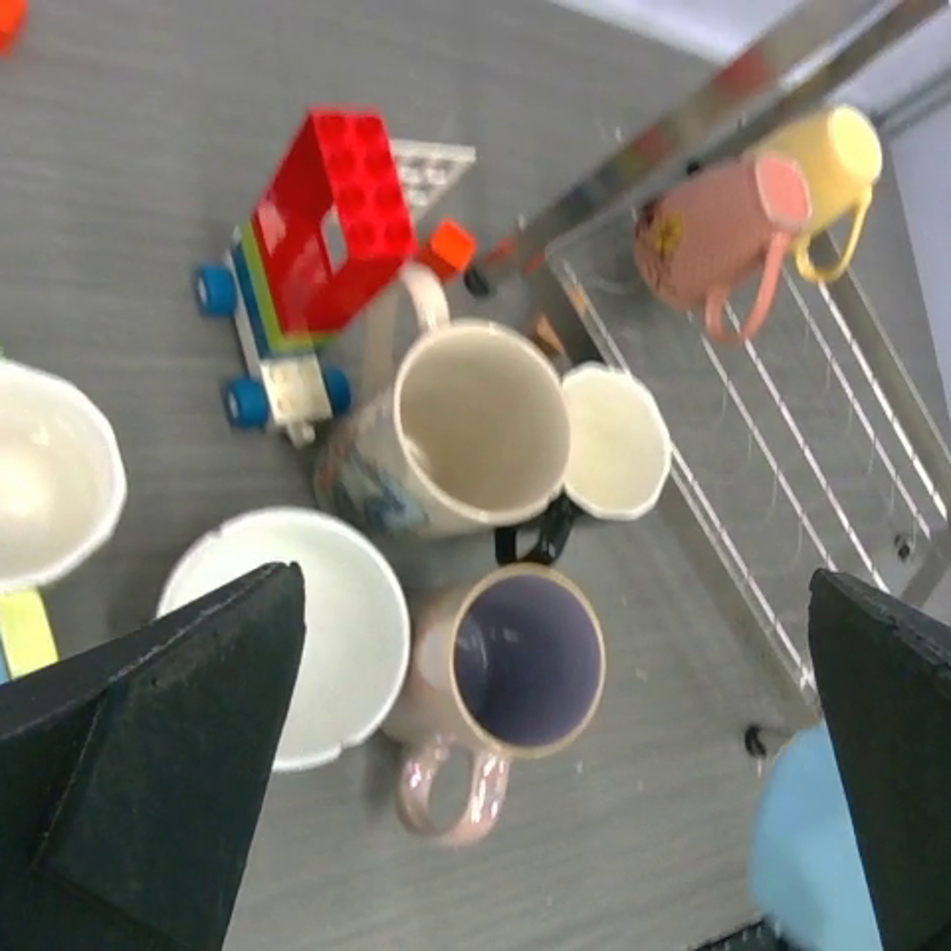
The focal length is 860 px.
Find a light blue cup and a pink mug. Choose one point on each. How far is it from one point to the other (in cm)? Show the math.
Light blue cup: at (811, 896), depth ≈ 25.7 cm
Pink mug: at (718, 232), depth ≈ 54.3 cm
Difference in the image plane ≈ 28.4 cm
Depth difference = 54.3 - 25.7 = 28.6 cm
Distance = √(difference in the image plane² + depth difference²) = √(28.4² + 28.6²) = 40.3 cm
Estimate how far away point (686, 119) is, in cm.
41.4
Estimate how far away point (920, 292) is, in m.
0.90
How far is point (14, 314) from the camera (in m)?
0.41
